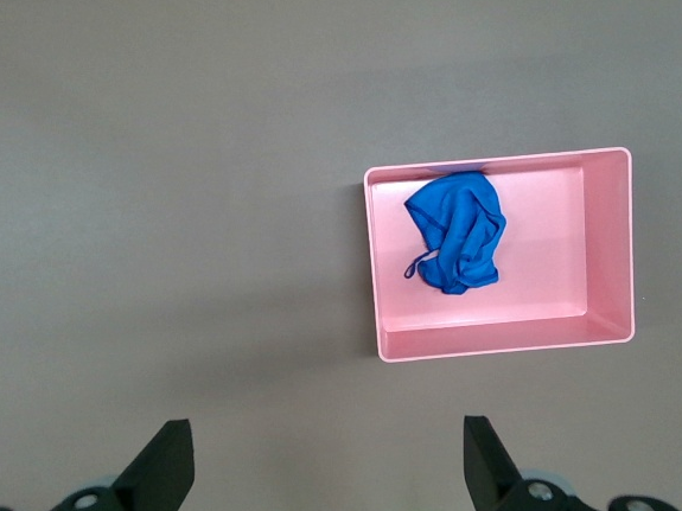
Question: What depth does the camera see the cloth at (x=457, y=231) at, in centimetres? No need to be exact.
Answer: around 61 centimetres

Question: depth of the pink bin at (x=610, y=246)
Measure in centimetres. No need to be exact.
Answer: around 59 centimetres

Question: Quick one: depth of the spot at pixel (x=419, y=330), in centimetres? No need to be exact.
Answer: around 66 centimetres

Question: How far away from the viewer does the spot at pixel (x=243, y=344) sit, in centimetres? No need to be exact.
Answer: around 68 centimetres

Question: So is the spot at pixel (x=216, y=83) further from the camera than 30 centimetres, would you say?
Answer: yes

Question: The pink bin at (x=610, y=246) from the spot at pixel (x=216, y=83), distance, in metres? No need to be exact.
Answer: around 0.57 metres

